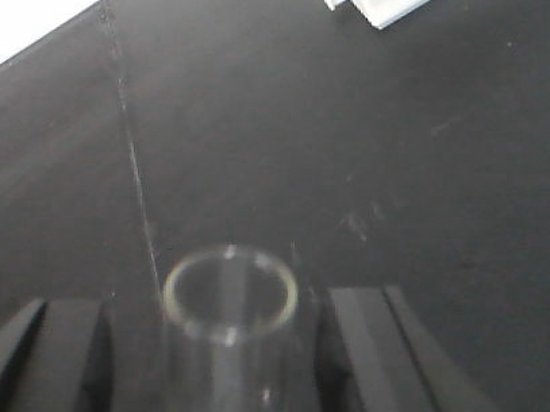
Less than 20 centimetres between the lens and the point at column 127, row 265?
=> No.
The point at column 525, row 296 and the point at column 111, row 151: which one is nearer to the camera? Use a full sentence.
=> The nearer to the camera, of the point at column 525, row 296 and the point at column 111, row 151, is the point at column 525, row 296.
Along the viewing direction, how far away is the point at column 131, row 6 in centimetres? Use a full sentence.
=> Along the camera's viewing axis, the point at column 131, row 6 is 57.5 centimetres out.
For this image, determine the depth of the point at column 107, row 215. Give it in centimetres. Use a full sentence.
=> The picture puts the point at column 107, row 215 at a depth of 39.8 centimetres.
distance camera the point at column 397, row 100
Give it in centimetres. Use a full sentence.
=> From where the picture was taken, the point at column 397, row 100 is about 34.2 centimetres away.
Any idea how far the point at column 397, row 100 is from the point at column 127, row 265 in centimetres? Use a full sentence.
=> The Euclidean distance from the point at column 397, row 100 to the point at column 127, row 265 measures 16.7 centimetres.
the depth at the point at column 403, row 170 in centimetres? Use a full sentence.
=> By my estimate, the point at column 403, row 170 is 31.2 centimetres from the camera.
